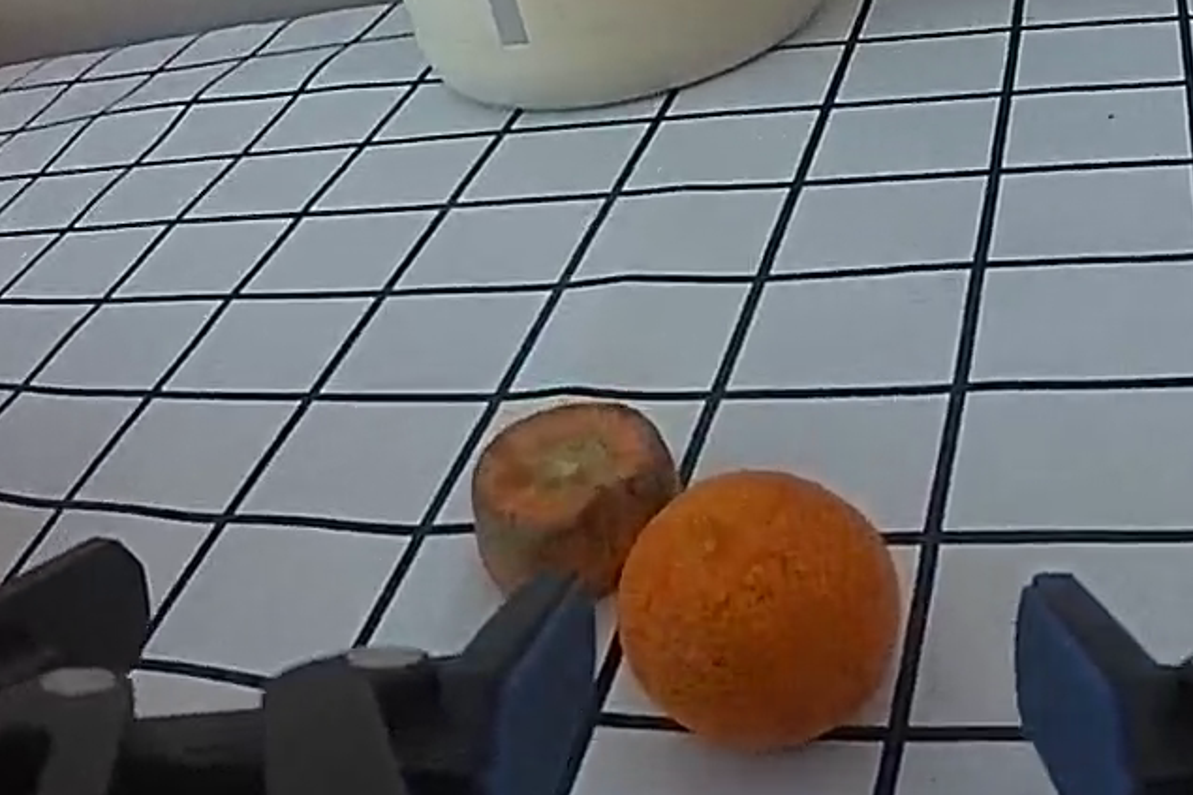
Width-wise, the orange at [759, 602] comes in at 0.038m.
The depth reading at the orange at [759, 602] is 0.178m.
